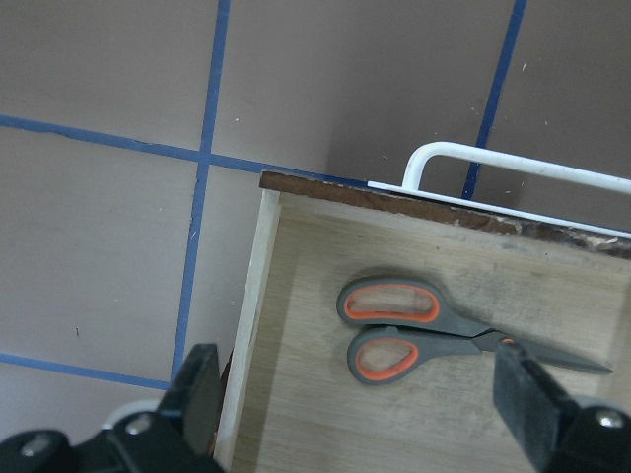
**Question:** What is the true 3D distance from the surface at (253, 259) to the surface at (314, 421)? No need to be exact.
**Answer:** 6 in.

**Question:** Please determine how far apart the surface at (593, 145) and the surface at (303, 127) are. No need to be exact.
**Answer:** 10 in.

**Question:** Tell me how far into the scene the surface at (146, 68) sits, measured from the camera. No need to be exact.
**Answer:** 16 in.

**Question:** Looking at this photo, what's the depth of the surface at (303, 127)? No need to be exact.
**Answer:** 16 in.

